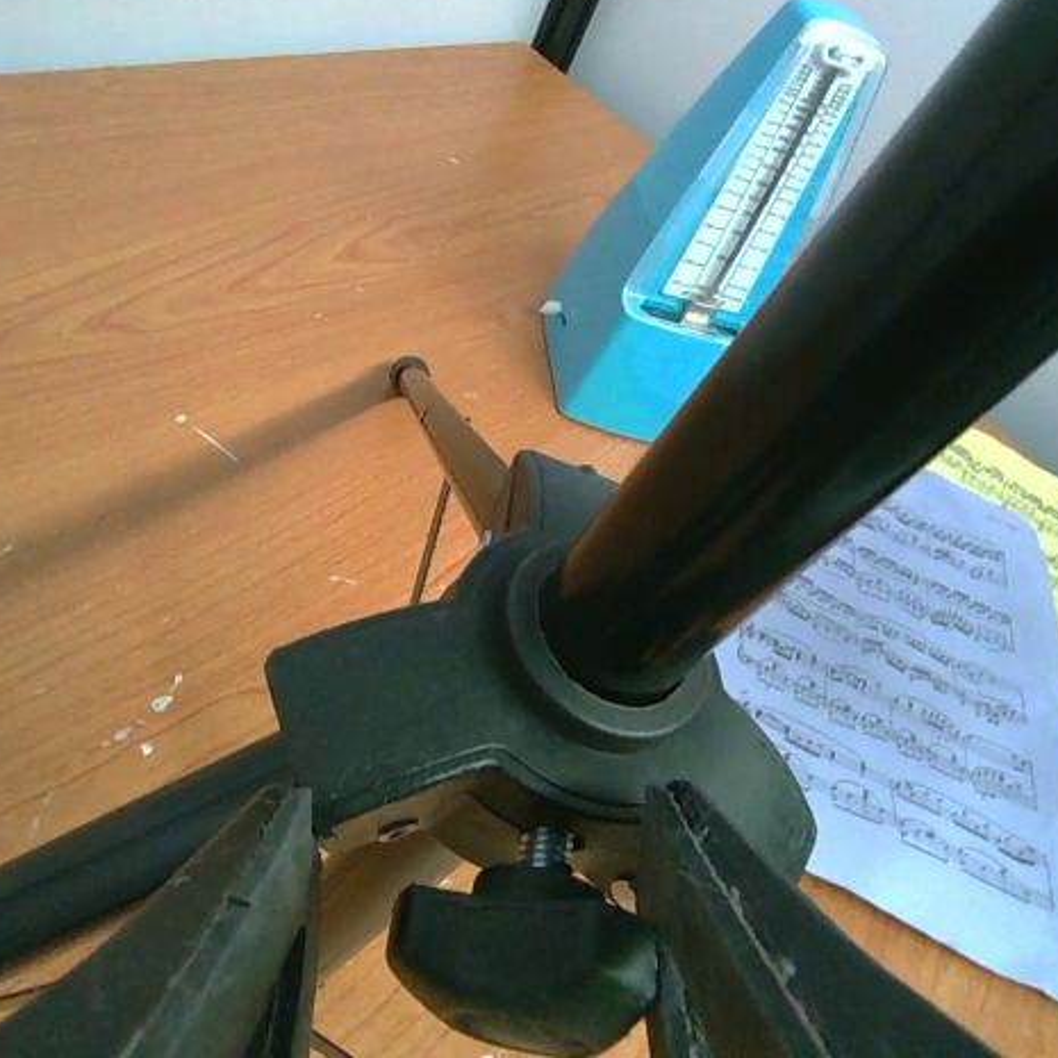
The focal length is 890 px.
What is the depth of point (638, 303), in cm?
42.4
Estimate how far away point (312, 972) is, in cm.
9.2
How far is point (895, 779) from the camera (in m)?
0.374
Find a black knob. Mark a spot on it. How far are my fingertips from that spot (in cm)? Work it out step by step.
Where the fingertips would meet: at (478, 840), depth: about 9.5 cm
Black knob: at (526, 965), depth: about 8.6 cm
Ahead = object depth - fingertip depth = 8.6 - 9.5 = -0.9 cm
Right of the fingertips: about 0.5 cm
Down from the fingertips: about 0.9 cm
Straight-line distance = sqrt(ahead^2 + right^2 + down^2) = sqrt((-0.9)^2 + 0.5^2 + 0.9^2) = 1.4 cm
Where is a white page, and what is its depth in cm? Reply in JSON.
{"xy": [899, 670], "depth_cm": 42.1}
